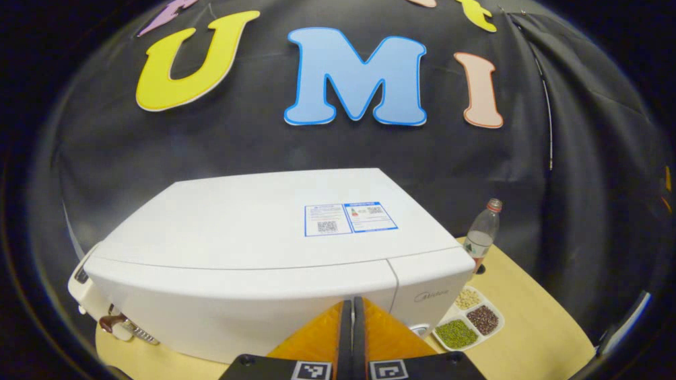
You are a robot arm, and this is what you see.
How much further from the camera does the spot at pixel 452,339 appear to be than the spot at pixel 387,298 (metres)? Round it.
0.12m
Give me the range from the camera to the spot at pixel 254,283. (Unit: metres) Round it.
0.13m
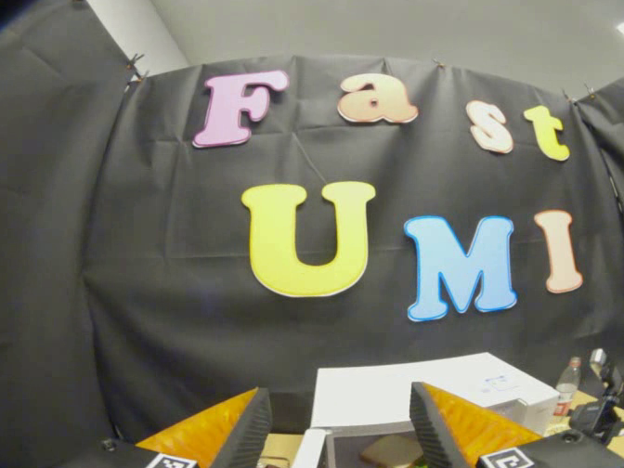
How much further from the camera does the spot at pixel 178,121 appear to be than the spot at pixel 168,263 (metres)? Round it.
0.13m
Give me the range from the camera to the spot at pixel 251,226. (Unit: metres) Round it.
0.76m
